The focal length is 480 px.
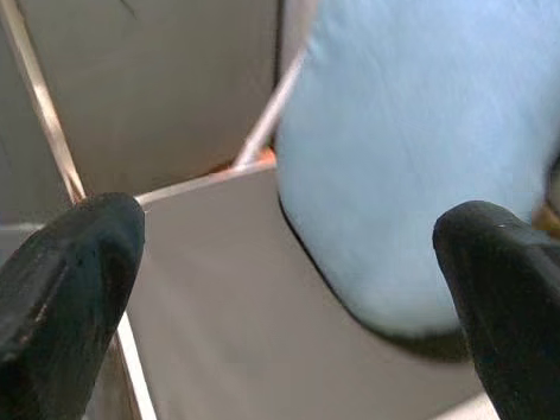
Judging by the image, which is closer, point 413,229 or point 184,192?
point 413,229

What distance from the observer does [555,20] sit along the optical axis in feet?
1.074

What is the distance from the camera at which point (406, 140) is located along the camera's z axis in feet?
1.332

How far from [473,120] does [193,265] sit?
1.058ft

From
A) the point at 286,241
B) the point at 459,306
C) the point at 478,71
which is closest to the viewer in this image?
the point at 459,306

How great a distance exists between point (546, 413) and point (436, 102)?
34.1 cm

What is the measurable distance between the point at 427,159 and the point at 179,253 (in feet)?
0.963

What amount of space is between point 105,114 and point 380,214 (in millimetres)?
479

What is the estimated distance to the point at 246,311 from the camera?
0.506 metres

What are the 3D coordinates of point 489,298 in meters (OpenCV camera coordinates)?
(0.036, 0.015, 0.087)

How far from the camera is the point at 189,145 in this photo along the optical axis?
0.860 m

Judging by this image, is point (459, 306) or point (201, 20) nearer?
point (459, 306)

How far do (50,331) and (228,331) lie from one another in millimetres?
440

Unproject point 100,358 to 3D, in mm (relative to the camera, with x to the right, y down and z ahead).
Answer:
(-31, 26, 83)

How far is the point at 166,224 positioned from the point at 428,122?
32.8 cm

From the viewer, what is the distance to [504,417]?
0.086 m

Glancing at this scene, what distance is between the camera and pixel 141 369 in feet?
1.495

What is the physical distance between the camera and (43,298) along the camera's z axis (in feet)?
0.203

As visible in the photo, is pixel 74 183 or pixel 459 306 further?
pixel 74 183

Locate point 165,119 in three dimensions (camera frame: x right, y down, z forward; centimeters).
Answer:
(-19.4, -15.3, 79.4)

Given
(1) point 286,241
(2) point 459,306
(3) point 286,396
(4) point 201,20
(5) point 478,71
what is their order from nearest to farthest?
(2) point 459,306 → (5) point 478,71 → (3) point 286,396 → (1) point 286,241 → (4) point 201,20

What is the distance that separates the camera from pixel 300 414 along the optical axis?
0.444 meters

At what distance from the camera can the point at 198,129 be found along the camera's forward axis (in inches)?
33.44
